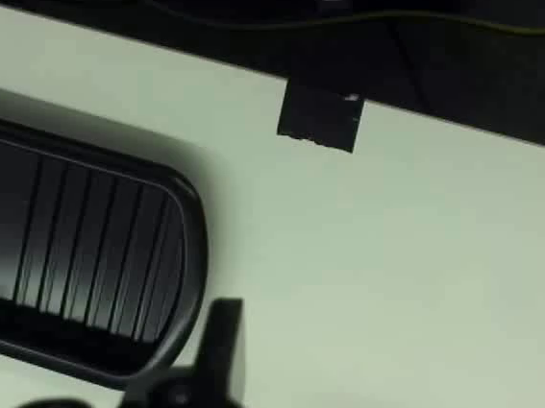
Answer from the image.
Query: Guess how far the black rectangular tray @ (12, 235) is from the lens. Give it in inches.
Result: around 19.2 inches
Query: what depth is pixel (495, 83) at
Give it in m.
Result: around 1.144 metres
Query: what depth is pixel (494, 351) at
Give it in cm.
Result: around 44.8 centimetres
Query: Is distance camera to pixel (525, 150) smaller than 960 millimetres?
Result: yes
